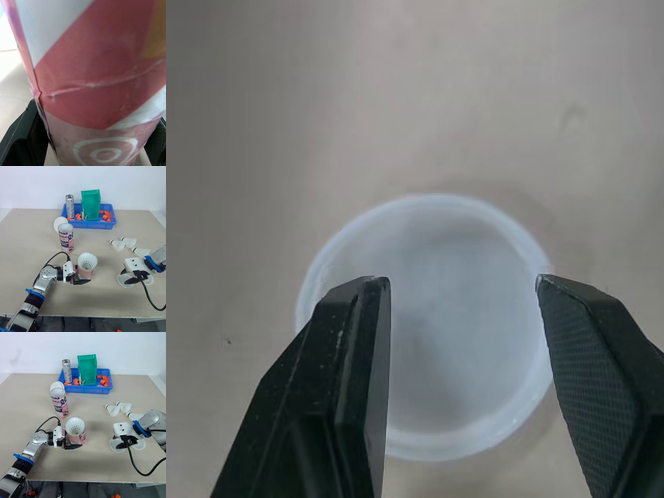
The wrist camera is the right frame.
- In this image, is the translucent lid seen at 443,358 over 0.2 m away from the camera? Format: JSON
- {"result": false}
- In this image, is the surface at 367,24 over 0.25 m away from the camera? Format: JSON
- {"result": false}
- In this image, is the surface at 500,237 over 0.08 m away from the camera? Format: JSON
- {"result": true}
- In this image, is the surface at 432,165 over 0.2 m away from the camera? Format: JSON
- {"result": false}
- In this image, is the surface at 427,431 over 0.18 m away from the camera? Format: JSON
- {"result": false}
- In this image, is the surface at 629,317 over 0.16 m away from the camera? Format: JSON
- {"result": false}
